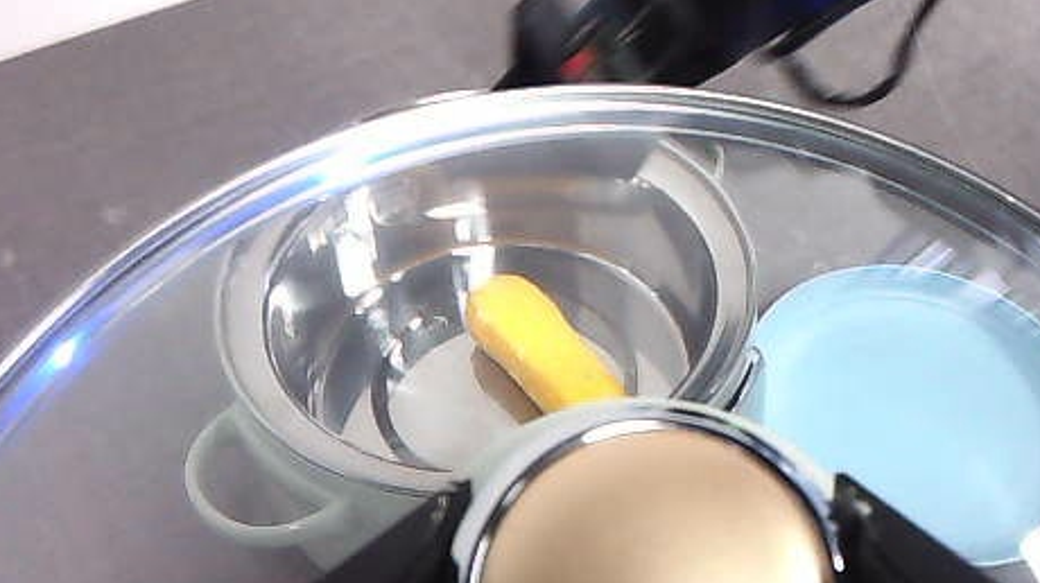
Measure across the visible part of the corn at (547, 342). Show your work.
Actual span: about 3.7 cm
Endpoints: (513, 375), (567, 324)
Span in the image = sqrt((567 - 513)^2 + (375 - 324)^2) = 74 px
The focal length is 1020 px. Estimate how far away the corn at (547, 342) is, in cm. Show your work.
Distance from the camera = focal length * actual span / span in the image = 1020 * 3.7 / 74 = 51.0 cm
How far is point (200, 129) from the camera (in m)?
0.72
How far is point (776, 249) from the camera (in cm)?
64.5
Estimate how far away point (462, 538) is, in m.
0.11
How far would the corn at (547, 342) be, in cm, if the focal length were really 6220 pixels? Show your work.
Distance from the camera = focal length * actual span / span in the image = 6220 * 3.7 / 74 = 311.0 cm
